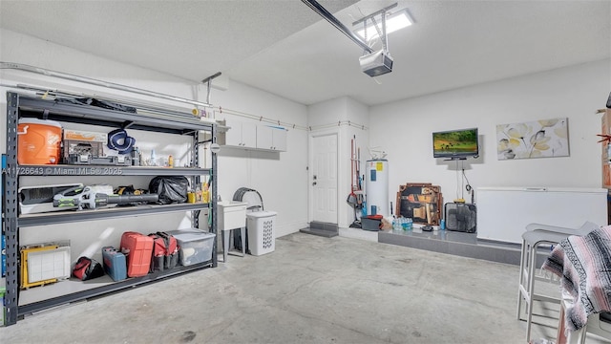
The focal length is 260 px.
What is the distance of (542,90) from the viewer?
14.2 ft

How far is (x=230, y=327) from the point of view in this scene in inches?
85.2

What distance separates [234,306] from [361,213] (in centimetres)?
382

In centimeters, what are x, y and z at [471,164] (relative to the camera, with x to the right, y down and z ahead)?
(313, -14, 497)

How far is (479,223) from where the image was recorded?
419 cm

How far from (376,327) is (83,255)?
128 inches

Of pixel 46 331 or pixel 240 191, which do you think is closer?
pixel 46 331

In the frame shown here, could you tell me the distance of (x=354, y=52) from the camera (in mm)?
3562

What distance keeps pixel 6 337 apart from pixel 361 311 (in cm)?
284

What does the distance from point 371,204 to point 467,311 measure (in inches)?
130

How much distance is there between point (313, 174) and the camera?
6078 mm

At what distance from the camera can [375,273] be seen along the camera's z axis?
3.34m

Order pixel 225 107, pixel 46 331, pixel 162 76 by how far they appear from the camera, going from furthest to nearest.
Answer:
pixel 225 107 → pixel 162 76 → pixel 46 331

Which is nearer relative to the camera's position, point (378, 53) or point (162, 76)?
point (378, 53)

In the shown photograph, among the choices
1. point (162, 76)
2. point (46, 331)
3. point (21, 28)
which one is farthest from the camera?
point (162, 76)

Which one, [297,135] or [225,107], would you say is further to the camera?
[297,135]

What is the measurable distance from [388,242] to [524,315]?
8.26 feet

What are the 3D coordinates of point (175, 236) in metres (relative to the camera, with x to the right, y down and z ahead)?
(-1.64, 0.81, 3.30)

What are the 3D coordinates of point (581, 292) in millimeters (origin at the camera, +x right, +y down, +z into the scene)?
(1291, 564, 1228)

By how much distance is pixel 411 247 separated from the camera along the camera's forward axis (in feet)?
14.8

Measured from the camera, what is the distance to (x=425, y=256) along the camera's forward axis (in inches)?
159

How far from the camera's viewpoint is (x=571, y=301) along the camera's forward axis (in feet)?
4.52

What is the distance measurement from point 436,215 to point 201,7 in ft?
16.7
